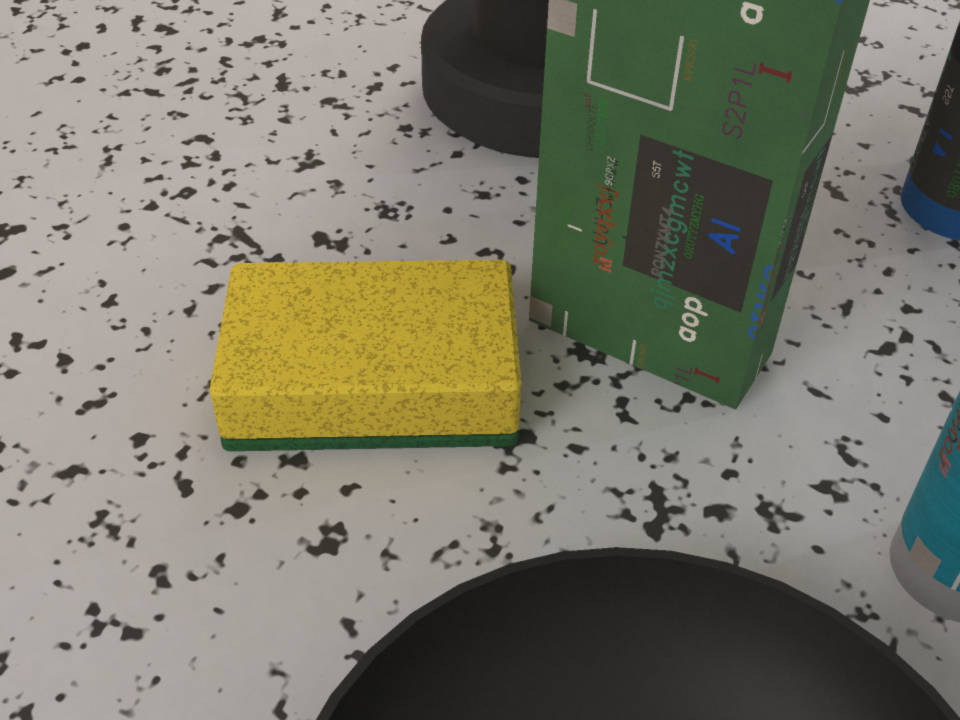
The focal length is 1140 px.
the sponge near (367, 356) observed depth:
40.4 centimetres
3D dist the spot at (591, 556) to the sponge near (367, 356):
11.8 centimetres
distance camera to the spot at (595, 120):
38.4 centimetres
